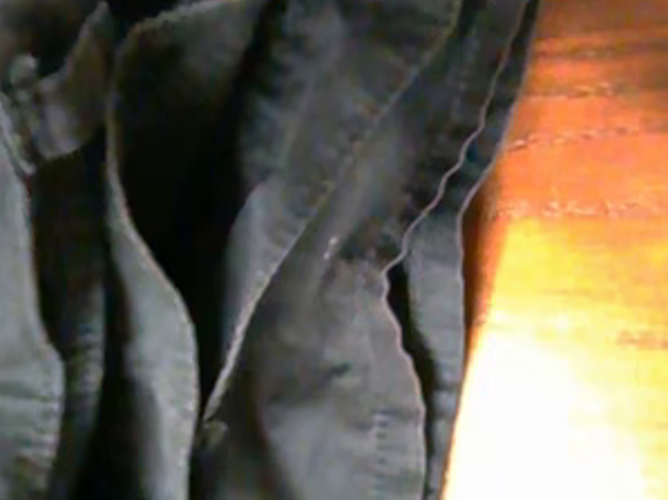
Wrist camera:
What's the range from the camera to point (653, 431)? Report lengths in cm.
approximately 16.2cm
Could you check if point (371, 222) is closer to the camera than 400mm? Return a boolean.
true
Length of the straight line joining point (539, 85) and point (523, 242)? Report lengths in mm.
approximately 36mm
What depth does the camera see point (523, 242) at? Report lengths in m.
approximately 0.171m
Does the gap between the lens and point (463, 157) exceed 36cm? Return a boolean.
false
